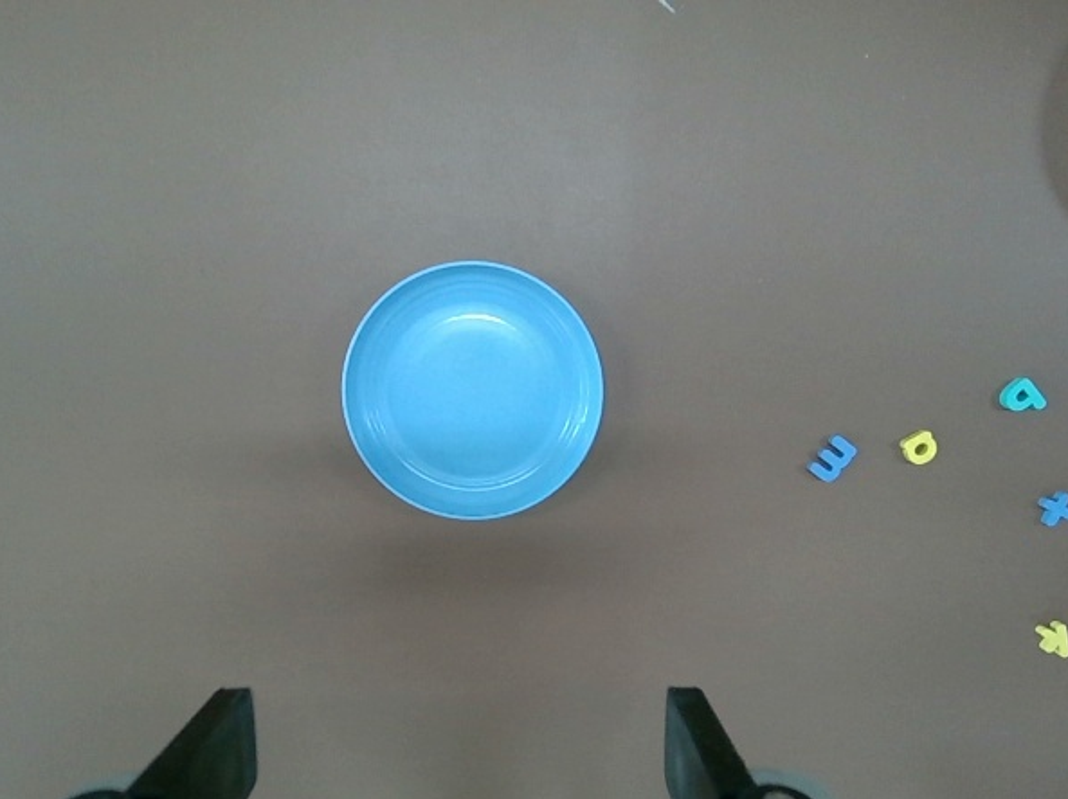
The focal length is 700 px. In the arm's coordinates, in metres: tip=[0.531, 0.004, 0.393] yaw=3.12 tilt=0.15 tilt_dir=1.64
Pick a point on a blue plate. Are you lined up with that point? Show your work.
Blue plate: pixel (470, 387)
Where the gripper would land: (486, 402)
Error right in the image ≈ -0.011 m
Error up in the image ≈ 0.012 m
Image right, in the arm's axes = (cos(yaw), sin(yaw)) = (cos(3.12), sin(3.12)) = (-1.000, 0.022)
Image up, in the arm's axes = (-sin(yaw), cos(yaw)) = (-0.022, -1.000)
Move = error right · image right + error up · image up = -0.011 · (-1.000, 0.022) + 0.012 · (-0.022, -1.000) = (0.011, -0.012) m
New position = tip + move = (0.531, 0.004) + (0.011, -0.012) = (0.542, -0.008) m
Length of the move = √(0.011² + (-0.012)²) = 0.016 m
Lined up (within 0.02 m)? 0.016 < 0.02, so yes
